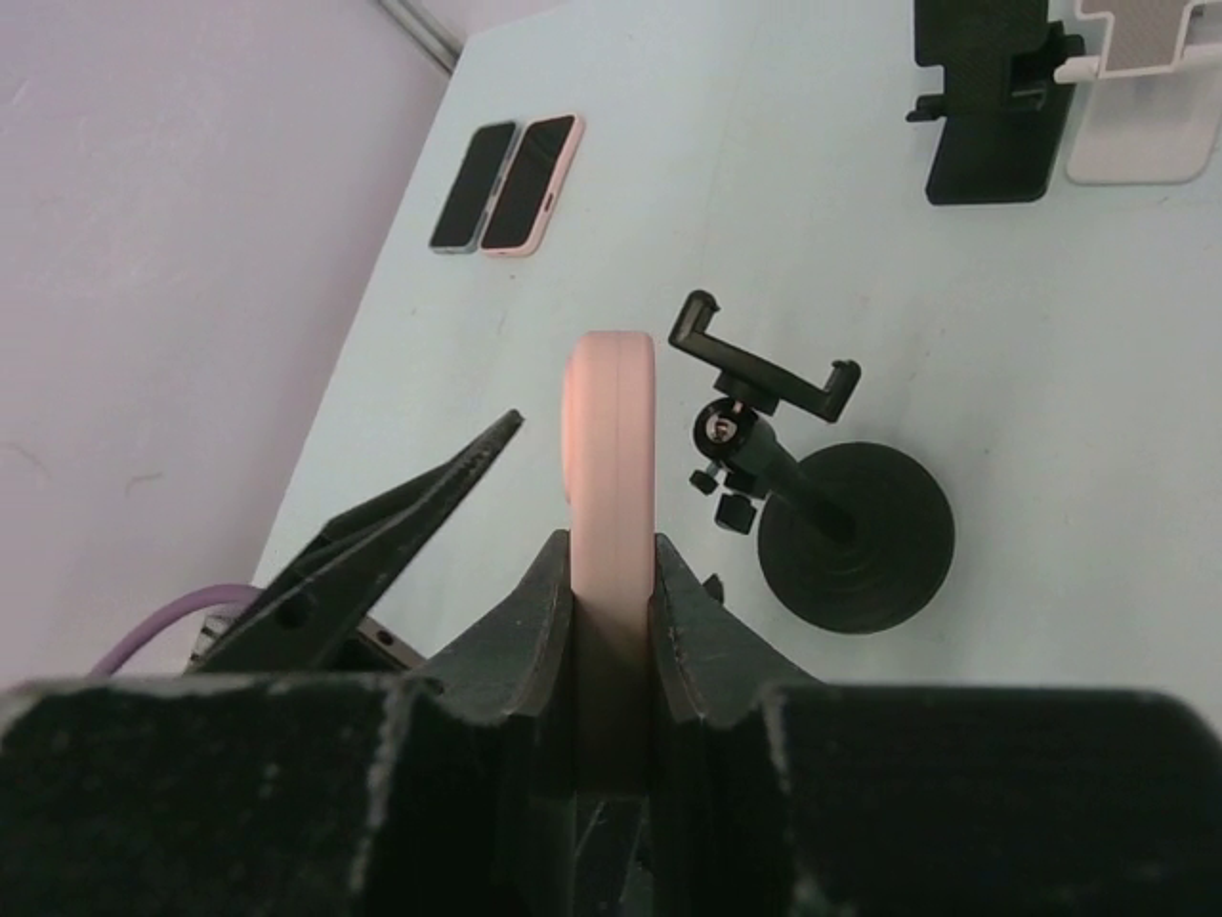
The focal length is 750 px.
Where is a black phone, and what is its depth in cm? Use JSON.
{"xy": [464, 214], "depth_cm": 76.3}
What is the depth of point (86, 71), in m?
0.660
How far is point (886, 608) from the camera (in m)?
0.407
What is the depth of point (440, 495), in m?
0.212
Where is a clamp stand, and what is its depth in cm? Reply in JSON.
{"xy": [860, 524], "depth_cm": 42.8}
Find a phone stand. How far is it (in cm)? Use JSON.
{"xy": [999, 48], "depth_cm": 40.1}
